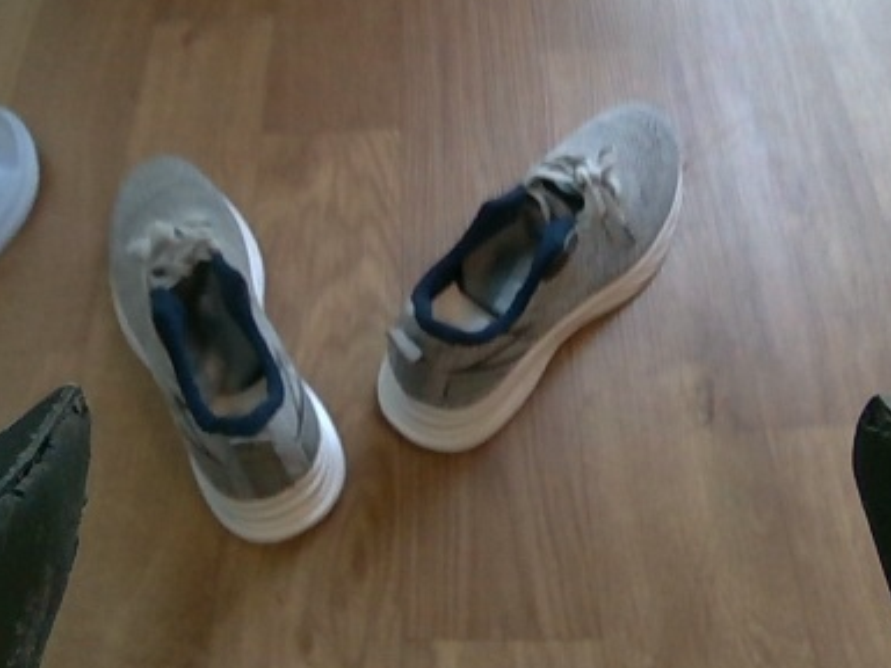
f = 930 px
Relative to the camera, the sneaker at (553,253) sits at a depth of 50.0 centimetres.
